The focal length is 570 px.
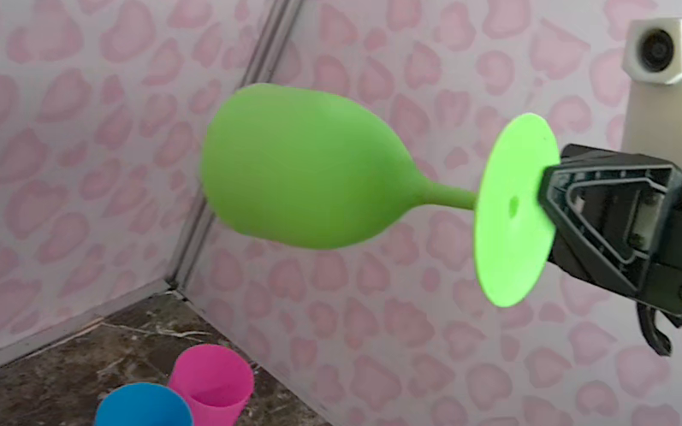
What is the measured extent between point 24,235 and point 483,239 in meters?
0.665

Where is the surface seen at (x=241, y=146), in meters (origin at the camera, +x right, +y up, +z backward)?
(-0.046, 0.031, -0.292)

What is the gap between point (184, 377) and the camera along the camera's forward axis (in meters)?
0.669

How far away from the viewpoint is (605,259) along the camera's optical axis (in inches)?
10.38

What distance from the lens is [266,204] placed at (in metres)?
0.290

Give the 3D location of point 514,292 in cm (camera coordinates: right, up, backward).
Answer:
(7.5, -3.1, -23.9)

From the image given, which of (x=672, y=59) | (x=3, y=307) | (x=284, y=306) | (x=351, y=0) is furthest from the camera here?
(x=284, y=306)

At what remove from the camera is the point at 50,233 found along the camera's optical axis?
76.9 cm

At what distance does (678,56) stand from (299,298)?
78.3 cm

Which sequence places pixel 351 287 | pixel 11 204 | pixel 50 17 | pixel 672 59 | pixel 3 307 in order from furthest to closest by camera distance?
pixel 351 287 > pixel 3 307 > pixel 11 204 > pixel 50 17 > pixel 672 59

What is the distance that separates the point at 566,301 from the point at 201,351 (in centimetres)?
48.5

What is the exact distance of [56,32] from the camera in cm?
61.5

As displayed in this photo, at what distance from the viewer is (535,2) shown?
73.1cm

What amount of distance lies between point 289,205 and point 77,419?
0.589m

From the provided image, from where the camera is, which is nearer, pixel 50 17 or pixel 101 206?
pixel 50 17

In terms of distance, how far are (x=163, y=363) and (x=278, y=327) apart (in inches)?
7.95

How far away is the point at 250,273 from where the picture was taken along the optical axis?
1016 millimetres

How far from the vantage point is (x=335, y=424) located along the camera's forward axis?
905mm

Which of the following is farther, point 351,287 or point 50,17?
point 351,287

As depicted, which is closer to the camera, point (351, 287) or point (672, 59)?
point (672, 59)

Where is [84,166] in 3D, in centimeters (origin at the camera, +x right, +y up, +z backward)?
(-30.0, 5.6, -75.0)

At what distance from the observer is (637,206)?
0.902ft

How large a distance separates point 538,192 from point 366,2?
0.652 m
